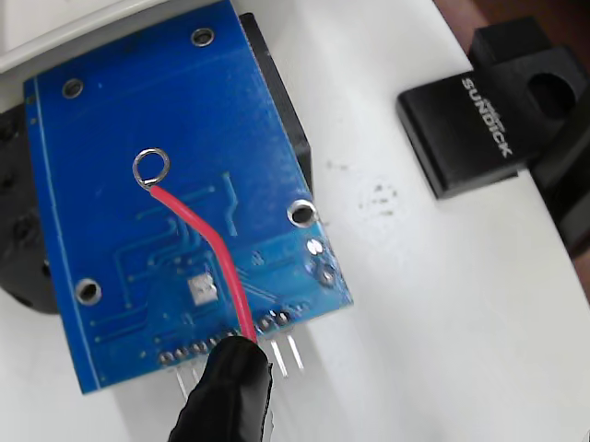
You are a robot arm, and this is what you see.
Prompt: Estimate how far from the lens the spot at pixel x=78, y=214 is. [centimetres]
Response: 19 centimetres

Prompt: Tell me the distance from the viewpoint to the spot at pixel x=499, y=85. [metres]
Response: 0.28 metres

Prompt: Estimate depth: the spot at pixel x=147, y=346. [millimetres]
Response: 175 millimetres

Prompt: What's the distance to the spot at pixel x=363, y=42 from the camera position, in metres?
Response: 0.30 metres

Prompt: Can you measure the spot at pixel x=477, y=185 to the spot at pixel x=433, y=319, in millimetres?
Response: 63 millimetres

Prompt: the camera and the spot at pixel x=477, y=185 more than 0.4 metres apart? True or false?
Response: false

